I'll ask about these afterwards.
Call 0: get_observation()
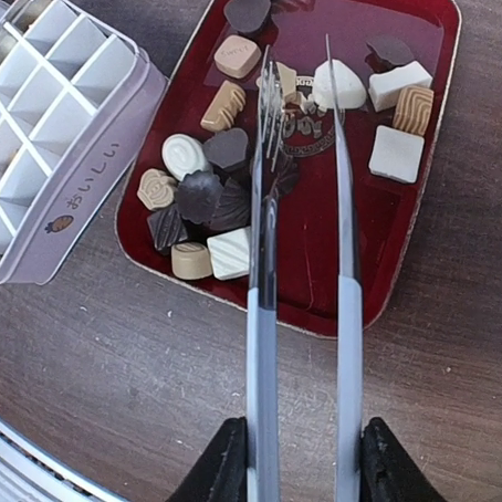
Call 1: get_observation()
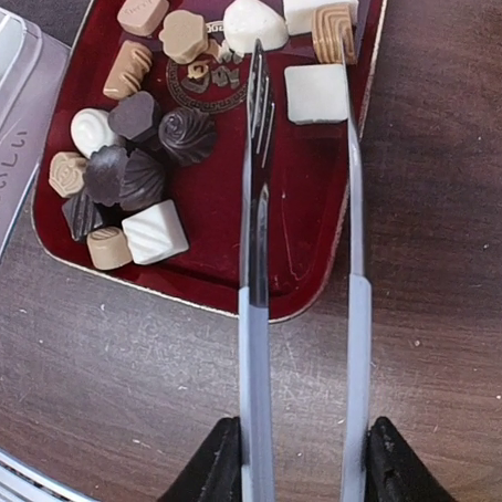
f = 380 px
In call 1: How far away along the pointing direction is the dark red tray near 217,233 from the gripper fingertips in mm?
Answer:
106 millimeters
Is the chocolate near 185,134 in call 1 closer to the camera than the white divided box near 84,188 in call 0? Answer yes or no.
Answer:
Yes
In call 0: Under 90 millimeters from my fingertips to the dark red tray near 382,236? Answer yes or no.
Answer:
No
